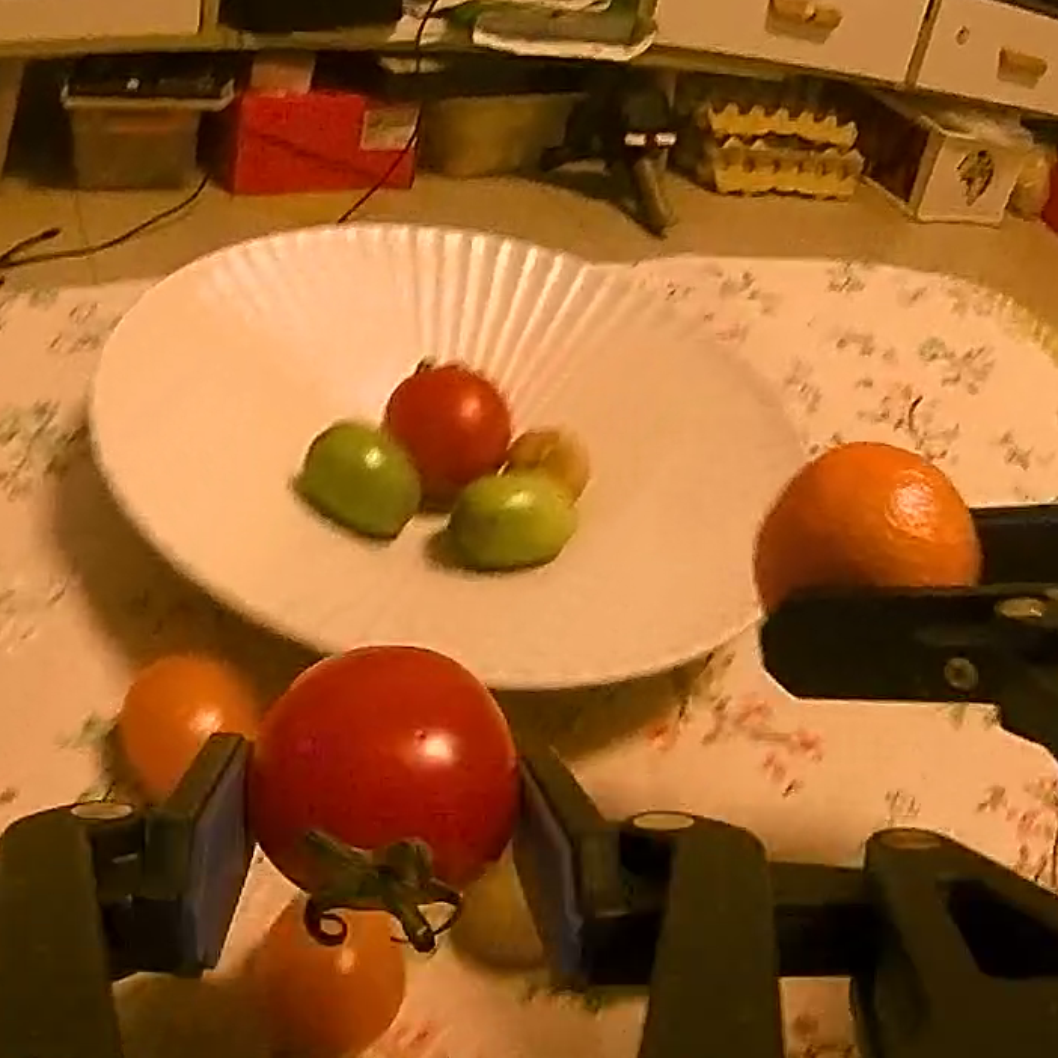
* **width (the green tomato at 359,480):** 1.4 inches
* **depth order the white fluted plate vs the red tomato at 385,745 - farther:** The white fluted plate
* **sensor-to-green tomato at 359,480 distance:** 12.4 inches
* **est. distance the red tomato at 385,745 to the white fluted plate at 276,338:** 9.7 inches
